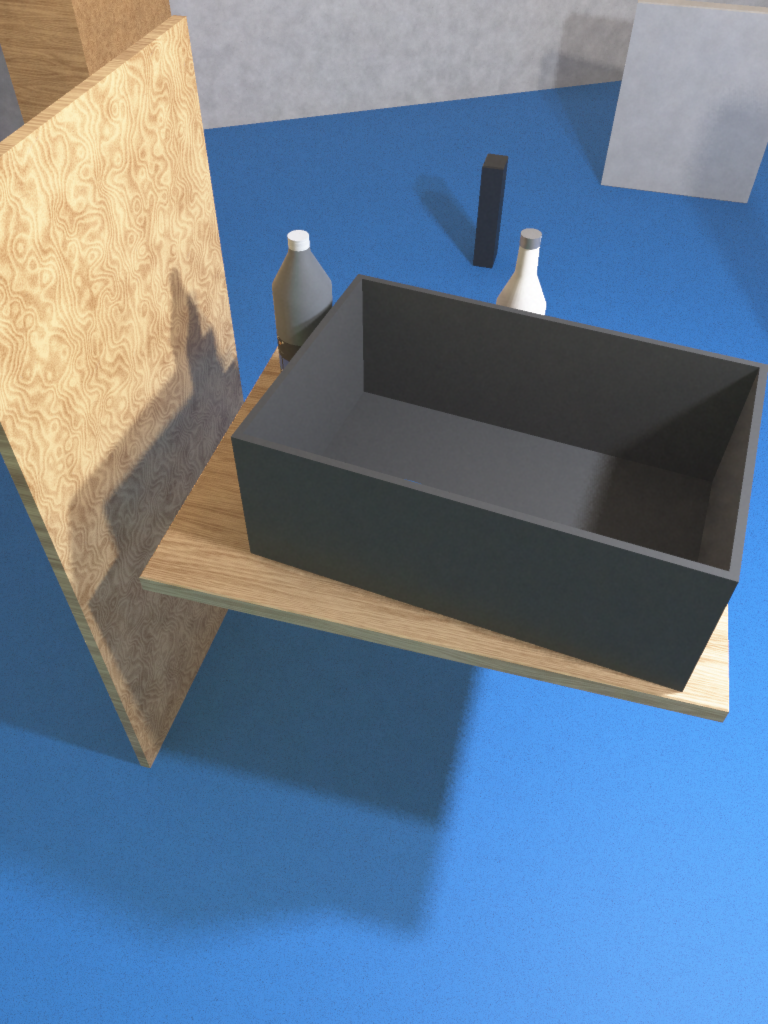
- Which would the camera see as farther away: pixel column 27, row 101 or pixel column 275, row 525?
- Pixel column 27, row 101
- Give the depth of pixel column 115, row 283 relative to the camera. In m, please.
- ~1.15 metres
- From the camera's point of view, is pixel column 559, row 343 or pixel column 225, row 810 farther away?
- Pixel column 225, row 810
